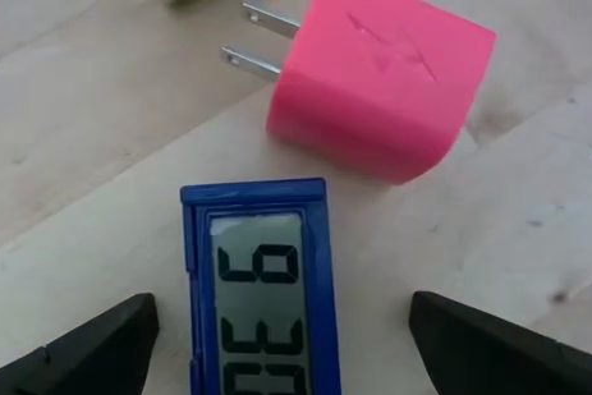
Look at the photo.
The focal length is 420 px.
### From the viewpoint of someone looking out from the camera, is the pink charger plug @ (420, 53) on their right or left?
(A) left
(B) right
(B)

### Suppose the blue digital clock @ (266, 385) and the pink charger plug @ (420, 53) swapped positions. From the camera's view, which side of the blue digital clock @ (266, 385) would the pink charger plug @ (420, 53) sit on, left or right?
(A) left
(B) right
(A)

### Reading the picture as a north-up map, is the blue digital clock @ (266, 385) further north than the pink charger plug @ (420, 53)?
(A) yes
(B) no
(B)

